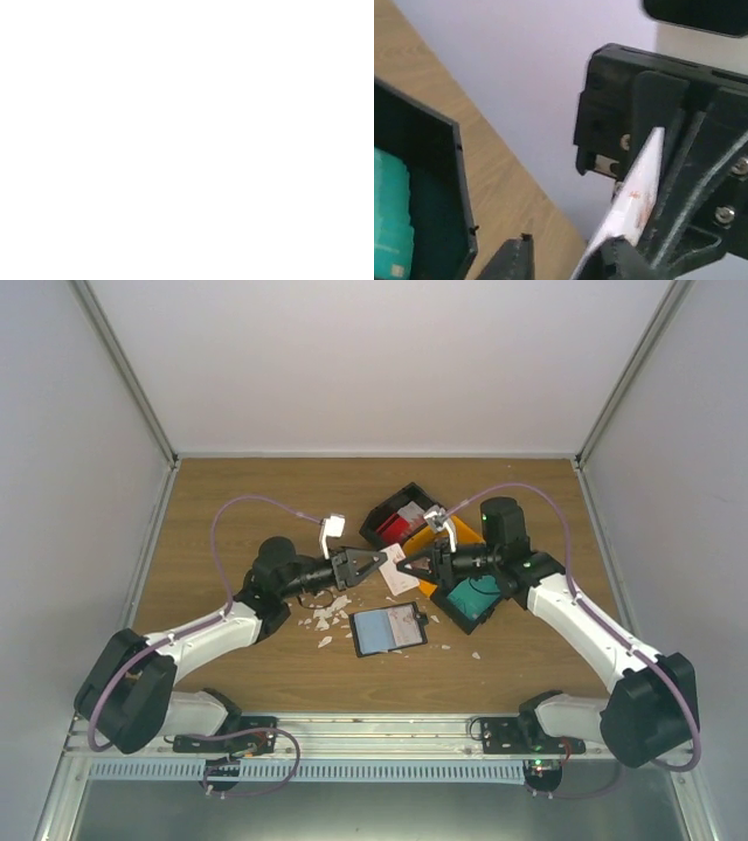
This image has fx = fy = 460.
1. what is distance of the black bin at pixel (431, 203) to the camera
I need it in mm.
401 millimeters.
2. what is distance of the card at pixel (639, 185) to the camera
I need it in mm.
111 millimeters.
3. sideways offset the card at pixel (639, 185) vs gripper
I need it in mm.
18 millimeters right.
